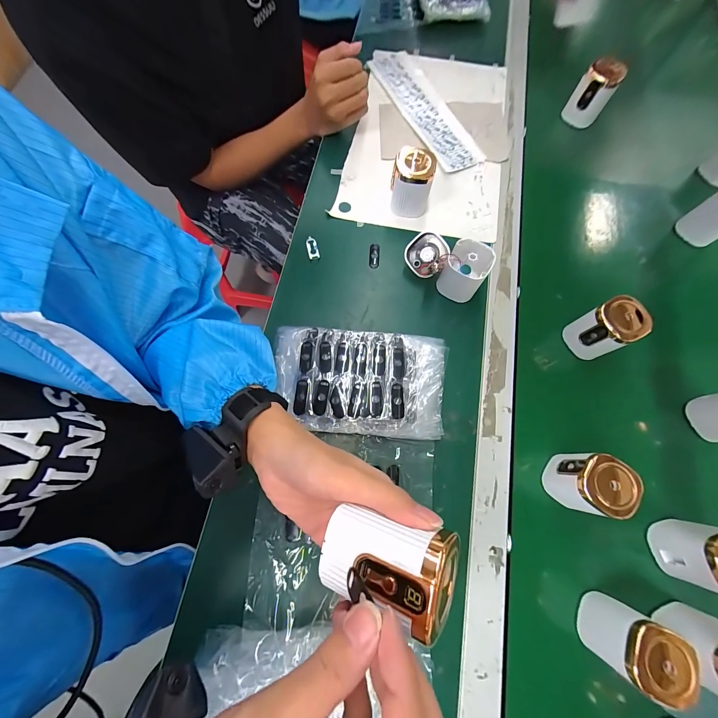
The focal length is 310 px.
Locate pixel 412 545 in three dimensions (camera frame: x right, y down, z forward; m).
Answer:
(0.030, 0.105, 0.175)

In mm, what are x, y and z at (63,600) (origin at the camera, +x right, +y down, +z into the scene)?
(-237, 194, 249)

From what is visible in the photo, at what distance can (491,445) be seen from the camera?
0.378 m

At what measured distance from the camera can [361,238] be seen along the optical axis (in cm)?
47.0

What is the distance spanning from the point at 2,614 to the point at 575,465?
1.624 ft

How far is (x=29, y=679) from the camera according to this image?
218 mm

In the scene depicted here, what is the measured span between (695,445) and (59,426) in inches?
26.45

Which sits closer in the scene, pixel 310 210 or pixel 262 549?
pixel 262 549

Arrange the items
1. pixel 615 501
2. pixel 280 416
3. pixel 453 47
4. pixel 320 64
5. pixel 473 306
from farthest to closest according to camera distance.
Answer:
pixel 453 47
pixel 320 64
pixel 473 306
pixel 615 501
pixel 280 416

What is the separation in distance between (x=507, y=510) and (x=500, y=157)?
534 millimetres

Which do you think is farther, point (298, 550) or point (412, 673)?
point (298, 550)

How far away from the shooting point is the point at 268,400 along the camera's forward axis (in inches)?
10.61

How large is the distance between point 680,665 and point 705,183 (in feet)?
2.233

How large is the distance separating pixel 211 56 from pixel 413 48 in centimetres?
37.5

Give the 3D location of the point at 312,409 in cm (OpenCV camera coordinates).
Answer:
(-5.4, 5.9, 36.0)

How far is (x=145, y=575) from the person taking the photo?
13.71 inches

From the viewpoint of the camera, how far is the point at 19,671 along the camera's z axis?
0.216 m

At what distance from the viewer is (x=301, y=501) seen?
24.4 cm

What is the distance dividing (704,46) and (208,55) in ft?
3.693

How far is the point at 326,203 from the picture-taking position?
496 mm

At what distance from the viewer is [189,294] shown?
1.021ft

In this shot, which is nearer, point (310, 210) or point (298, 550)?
point (298, 550)

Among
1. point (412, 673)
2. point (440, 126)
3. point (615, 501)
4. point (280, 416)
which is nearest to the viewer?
point (412, 673)
